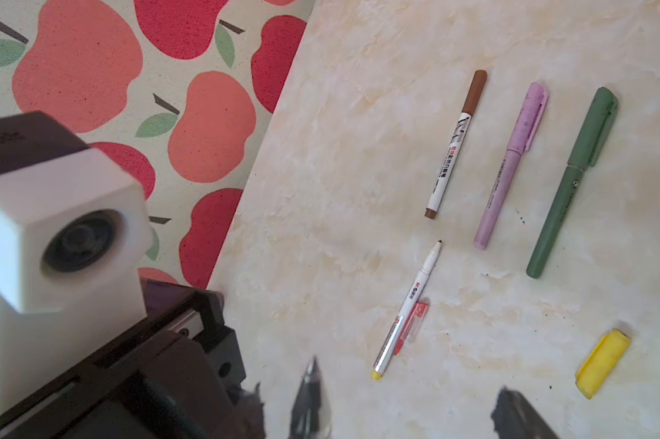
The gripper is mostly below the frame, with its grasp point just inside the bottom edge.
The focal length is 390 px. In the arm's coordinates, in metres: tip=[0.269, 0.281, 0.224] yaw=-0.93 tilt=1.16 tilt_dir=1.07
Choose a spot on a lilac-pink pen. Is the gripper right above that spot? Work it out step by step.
Lilac-pink pen: at (528, 121)
Spot straight below the gripper: (375, 413)
Gap right in the picture ~ -0.010 m (measured in the arm's xy plane; from this camera angle, the point appears right of the landing spot)
Gap up in the picture ~ 0.203 m
Picture right, in the arm's axes = (cos(yaw), sin(yaw)) = (cos(-0.93), sin(-0.93)) = (0.598, -0.802)
Picture up, in the arm's axes = (-sin(yaw), cos(yaw)) = (0.802, 0.598)
Move = gap right * picture right + gap up * picture up = -0.010 * (0.598, -0.802) + 0.203 * (0.802, 0.598) = (0.157, 0.129) m
Target = tip + move = (0.269, 0.281) + (0.157, 0.129) = (0.426, 0.410) m
Distance to move = sqrt(0.157**2 + 0.129**2) = 0.203 m
Lined up (within 0.02 m)? 0.203 >= 0.02, so no
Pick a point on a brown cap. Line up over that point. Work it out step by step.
Brown cap: at (481, 74)
Spot straight below the gripper: (375, 413)
Gap right in the picture ~ -0.042 m (measured in the arm's xy plane; from this camera angle, the point appears right of the landing spot)
Gap up in the picture ~ 0.273 m
Picture right, in the arm's axes = (cos(yaw), sin(yaw)) = (cos(-0.93), sin(-0.93)) = (0.598, -0.802)
Picture up, in the arm's axes = (-sin(yaw), cos(yaw)) = (0.802, 0.598)
Move = gap right * picture right + gap up * picture up = -0.042 * (0.598, -0.802) + 0.273 * (0.802, 0.598) = (0.194, 0.197) m
Target = tip + move = (0.269, 0.281) + (0.194, 0.197) = (0.463, 0.478) m
Distance to move = sqrt(0.194**2 + 0.197**2) = 0.276 m
Lined up to begin with (within 0.02 m)? 0.276 >= 0.02, so no
